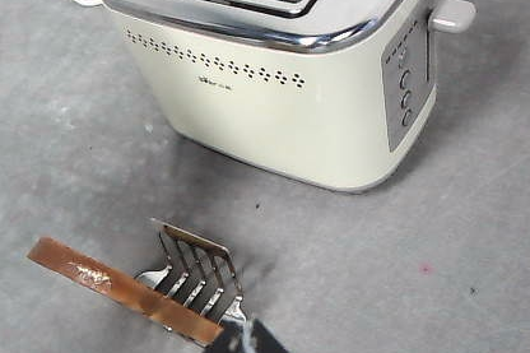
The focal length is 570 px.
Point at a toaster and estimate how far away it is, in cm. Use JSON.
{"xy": [278, 36], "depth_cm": 36.6}
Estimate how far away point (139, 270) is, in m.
0.516
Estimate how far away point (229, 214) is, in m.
0.522
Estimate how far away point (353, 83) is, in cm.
38.1
